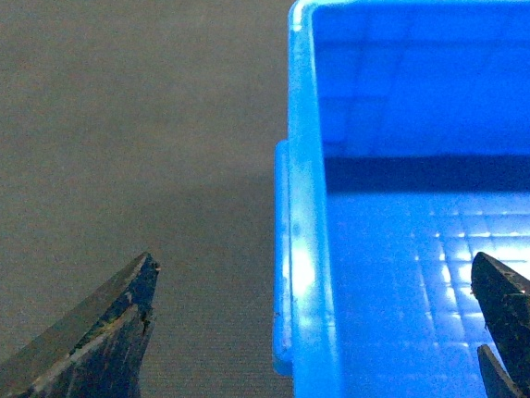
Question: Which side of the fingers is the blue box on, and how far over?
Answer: 0.128m to the right

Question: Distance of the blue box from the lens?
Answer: 0.359m

